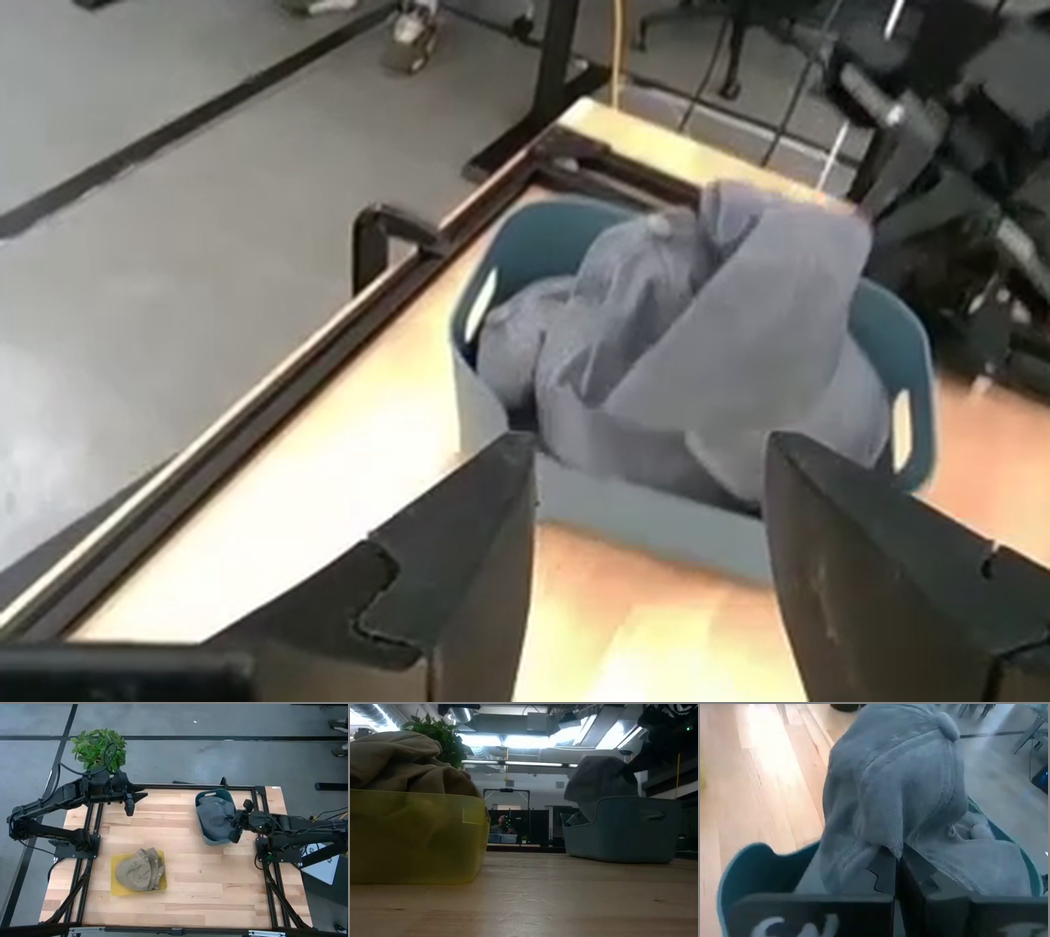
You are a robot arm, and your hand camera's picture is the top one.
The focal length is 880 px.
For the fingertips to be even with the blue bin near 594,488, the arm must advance 13.0 inches.
